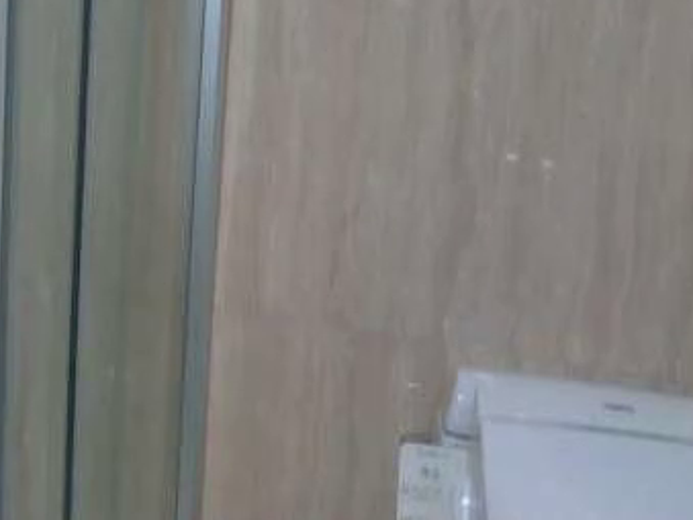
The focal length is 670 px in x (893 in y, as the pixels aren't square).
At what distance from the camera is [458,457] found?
0.830m

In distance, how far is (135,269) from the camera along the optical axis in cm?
85.9

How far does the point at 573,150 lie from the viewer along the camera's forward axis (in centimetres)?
101.8

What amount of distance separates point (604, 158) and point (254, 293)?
57.0cm

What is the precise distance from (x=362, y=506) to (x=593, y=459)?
1.449ft

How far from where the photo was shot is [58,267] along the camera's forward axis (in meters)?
0.651

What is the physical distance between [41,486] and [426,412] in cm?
57.6

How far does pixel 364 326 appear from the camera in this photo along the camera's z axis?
1.055 m

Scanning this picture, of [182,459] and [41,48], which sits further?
[182,459]

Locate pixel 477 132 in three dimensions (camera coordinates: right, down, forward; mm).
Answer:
(204, -148, 1032)

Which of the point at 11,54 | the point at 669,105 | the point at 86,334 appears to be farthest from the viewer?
the point at 669,105

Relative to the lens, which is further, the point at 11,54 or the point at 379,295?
the point at 379,295

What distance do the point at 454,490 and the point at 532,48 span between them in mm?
543

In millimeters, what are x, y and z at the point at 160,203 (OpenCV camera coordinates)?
(-234, -51, 921)

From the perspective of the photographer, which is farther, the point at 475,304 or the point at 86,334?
the point at 475,304

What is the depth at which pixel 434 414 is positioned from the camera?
1.054m

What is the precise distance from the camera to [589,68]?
39.71 inches

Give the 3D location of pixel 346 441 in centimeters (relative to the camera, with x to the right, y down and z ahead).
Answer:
(0.1, 21.6, 105.2)

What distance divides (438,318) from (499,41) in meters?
0.334

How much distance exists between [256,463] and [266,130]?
0.385 meters

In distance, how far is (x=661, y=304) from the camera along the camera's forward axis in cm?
101.0

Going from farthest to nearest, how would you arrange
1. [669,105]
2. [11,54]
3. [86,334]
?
[669,105], [86,334], [11,54]

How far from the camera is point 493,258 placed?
3.417 ft
